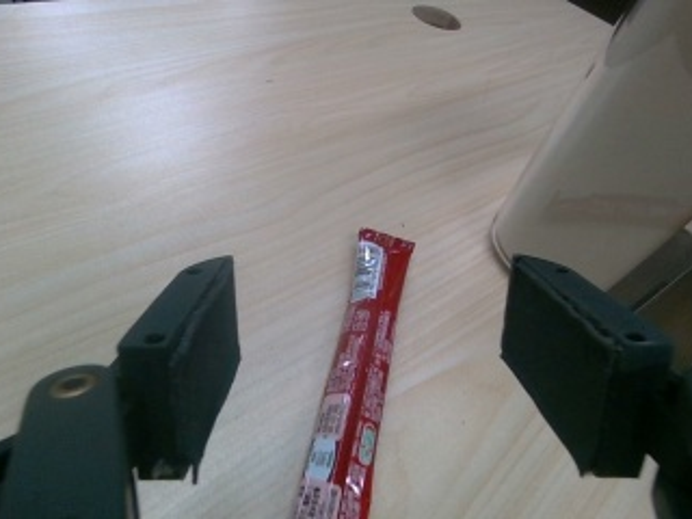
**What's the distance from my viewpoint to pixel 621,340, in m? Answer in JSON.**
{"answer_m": 0.070}

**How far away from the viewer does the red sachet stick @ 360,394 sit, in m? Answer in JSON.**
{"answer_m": 0.164}

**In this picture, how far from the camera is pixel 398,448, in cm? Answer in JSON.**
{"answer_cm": 16.6}

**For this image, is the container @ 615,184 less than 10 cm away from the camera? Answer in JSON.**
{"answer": false}

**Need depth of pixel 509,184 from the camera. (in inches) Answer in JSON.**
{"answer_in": 11.5}

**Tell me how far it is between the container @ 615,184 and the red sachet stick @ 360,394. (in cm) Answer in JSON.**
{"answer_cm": 12.5}

